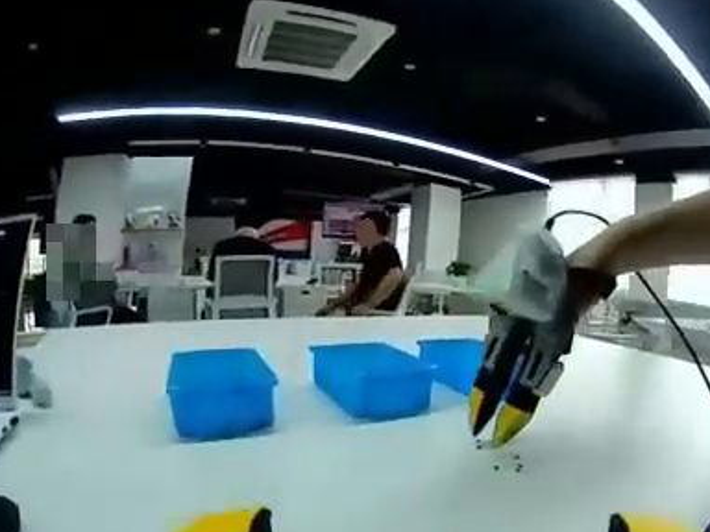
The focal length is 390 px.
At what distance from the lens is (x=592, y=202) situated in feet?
14.61

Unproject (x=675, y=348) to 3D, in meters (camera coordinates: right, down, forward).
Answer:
(1.838, 0.402, 1.662)

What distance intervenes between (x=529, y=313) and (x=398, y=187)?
540.8 cm

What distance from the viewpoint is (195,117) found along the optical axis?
160.05 inches

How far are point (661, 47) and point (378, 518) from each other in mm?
2756

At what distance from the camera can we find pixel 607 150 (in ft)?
11.48

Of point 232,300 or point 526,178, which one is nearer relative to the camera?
point 232,300

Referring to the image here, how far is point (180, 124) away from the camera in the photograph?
13.737 ft

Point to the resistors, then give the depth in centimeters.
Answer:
[511, 457], 31.4 centimeters

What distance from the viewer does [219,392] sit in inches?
14.33

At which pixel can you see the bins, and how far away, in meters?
(370, 377), 0.421 meters

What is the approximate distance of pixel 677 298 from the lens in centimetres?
344.8

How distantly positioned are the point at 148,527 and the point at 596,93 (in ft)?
12.08

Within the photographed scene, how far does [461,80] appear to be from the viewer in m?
2.98

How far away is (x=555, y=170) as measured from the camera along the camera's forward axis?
467.2 cm

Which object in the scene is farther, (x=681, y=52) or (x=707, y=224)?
(x=681, y=52)

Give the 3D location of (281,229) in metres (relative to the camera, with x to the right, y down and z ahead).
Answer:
(-0.983, -0.498, 5.182)

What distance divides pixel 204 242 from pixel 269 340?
4620 mm
